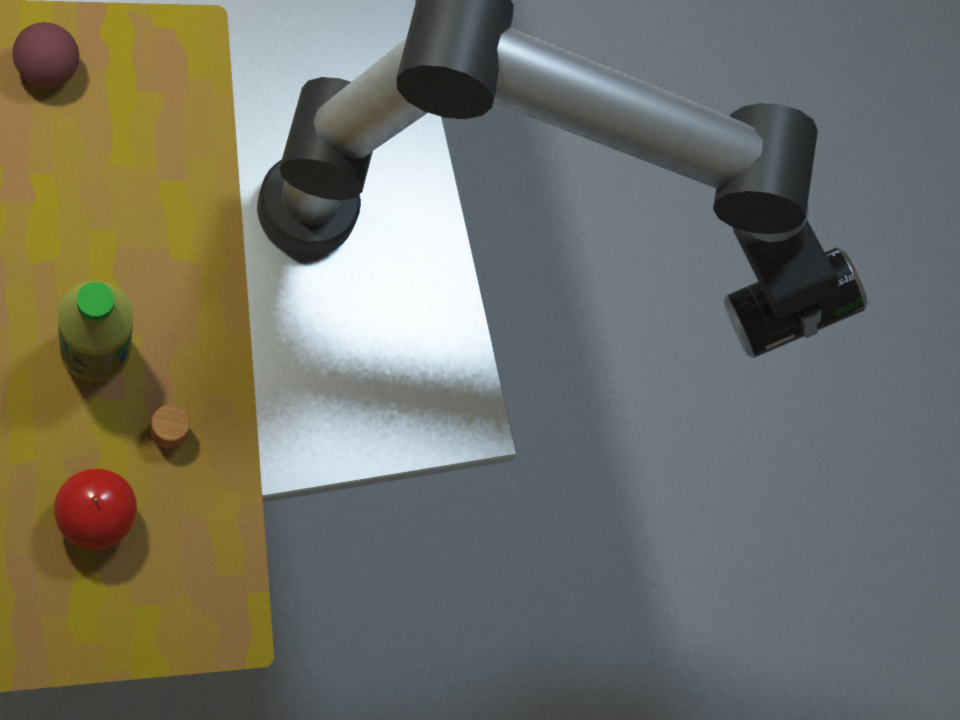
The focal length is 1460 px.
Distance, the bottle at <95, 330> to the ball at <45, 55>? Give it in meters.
about 0.30 meters
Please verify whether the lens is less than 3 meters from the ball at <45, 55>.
yes
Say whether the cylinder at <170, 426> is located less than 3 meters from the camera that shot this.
yes
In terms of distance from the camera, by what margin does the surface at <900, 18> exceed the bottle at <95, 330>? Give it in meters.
about 1.49 meters
